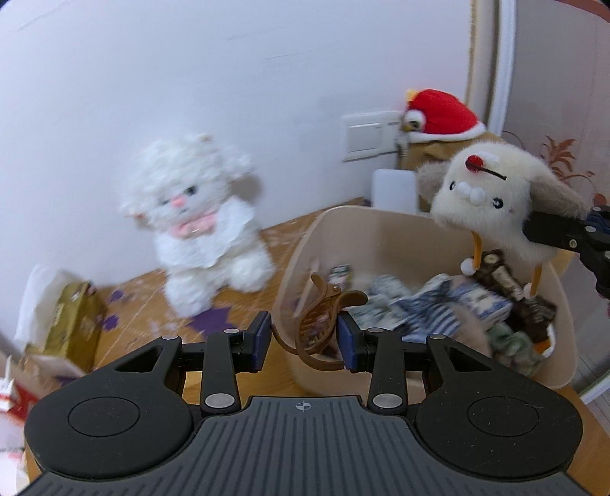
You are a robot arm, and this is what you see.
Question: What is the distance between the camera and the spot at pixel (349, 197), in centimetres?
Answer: 57.4 centimetres

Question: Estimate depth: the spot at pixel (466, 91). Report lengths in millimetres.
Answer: 553 millimetres

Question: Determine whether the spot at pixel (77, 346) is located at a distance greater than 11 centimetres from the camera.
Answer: yep

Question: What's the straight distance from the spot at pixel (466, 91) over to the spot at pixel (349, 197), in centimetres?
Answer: 43.5 centimetres

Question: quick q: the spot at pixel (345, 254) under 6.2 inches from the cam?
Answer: nope

